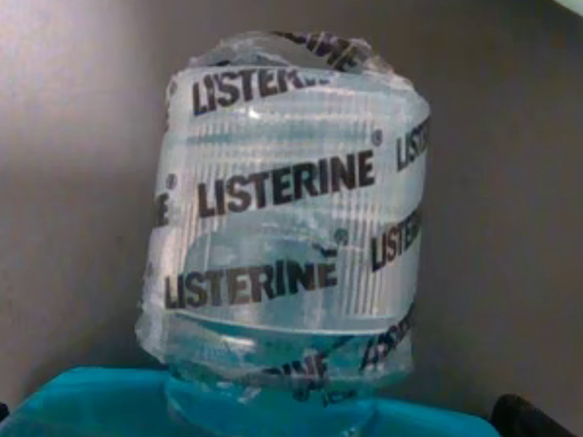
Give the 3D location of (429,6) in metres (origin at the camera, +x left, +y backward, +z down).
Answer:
(-0.021, -0.098, -0.032)

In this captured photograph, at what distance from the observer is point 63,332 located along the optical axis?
0.319ft

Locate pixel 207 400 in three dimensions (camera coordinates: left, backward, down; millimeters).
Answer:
(10, -71, 20)

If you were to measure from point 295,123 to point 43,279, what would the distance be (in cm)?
5.1

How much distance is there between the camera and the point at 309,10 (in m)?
0.10

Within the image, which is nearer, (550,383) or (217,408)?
(217,408)

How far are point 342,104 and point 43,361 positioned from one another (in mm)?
63

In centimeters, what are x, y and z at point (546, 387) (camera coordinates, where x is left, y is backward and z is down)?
(-3.9, -10.0, 2.6)

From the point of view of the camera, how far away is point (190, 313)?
72mm

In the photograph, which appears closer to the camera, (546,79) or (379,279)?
(379,279)

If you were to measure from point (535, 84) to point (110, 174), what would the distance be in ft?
0.22

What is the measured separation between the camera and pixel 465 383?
3.93 inches

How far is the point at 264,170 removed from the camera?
0.237ft

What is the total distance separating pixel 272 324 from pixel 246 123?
0.075 feet

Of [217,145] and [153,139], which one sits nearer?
[217,145]

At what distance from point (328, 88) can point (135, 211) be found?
40 mm

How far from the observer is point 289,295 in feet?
0.23

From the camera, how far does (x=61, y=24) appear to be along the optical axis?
0.10 m

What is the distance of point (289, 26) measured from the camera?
97 millimetres

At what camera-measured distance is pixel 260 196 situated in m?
0.07

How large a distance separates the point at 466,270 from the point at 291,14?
0.155 ft
